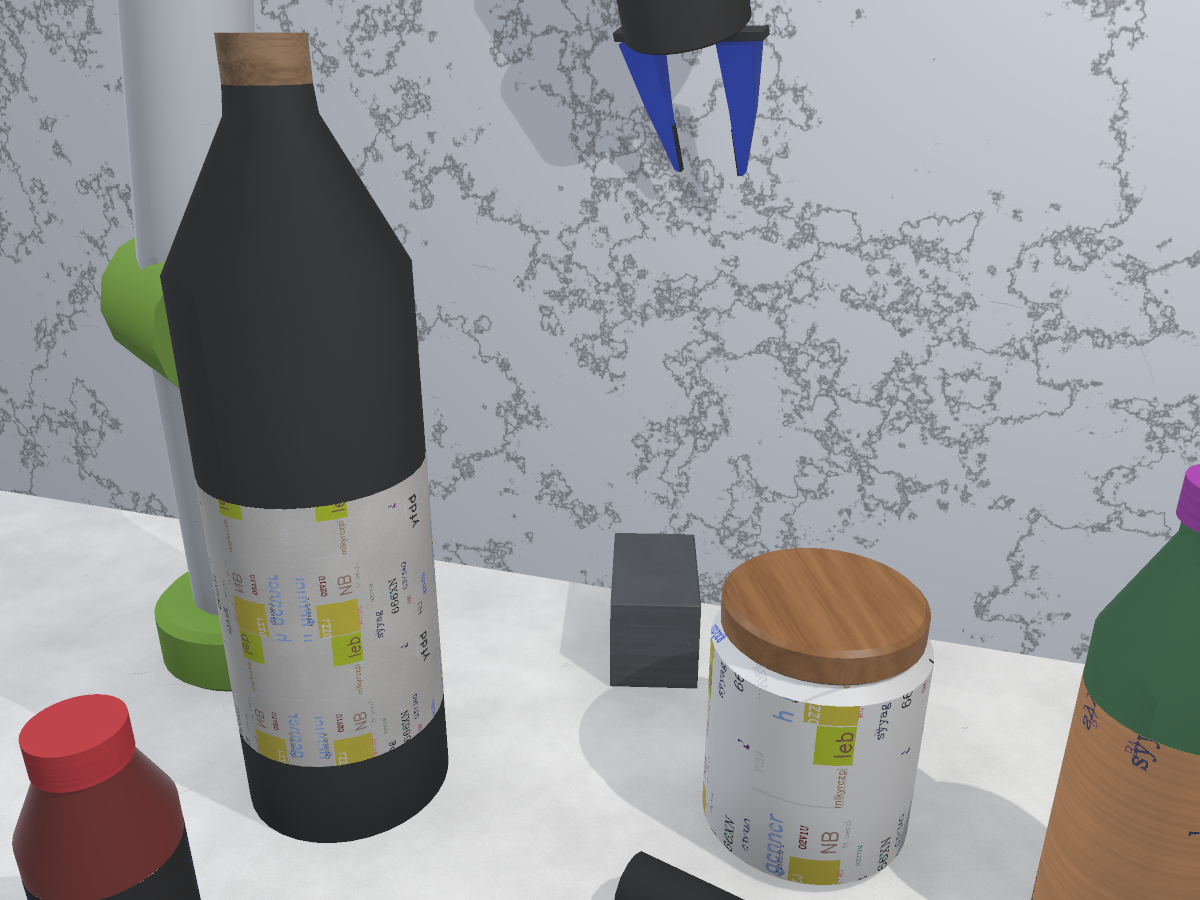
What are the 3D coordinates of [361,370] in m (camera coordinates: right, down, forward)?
(-0.083, -0.028, 0.345)

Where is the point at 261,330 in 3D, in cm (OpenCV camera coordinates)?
(-11.2, -3.9, 32.7)

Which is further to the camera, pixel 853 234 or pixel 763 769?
pixel 853 234

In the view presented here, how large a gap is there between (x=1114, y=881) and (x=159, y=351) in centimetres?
41.6

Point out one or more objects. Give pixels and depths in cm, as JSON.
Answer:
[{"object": "jar", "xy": [815, 713], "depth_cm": 35.5}, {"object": "box", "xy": [654, 611], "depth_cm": 49.3}]

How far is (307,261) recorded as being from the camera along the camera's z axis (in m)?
0.327

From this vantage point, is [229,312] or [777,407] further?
[777,407]

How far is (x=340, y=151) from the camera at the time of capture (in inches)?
13.68

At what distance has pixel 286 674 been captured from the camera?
1.250ft

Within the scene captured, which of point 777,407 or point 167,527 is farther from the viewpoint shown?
point 777,407

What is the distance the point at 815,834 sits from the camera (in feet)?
1.235

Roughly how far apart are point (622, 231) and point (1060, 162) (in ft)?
0.970

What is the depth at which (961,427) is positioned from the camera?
0.714 meters

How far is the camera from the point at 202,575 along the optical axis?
1.648 feet

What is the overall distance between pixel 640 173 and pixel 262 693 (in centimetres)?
46.7

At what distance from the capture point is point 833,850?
379mm

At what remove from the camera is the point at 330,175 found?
337 mm

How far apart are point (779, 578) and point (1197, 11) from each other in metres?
0.455
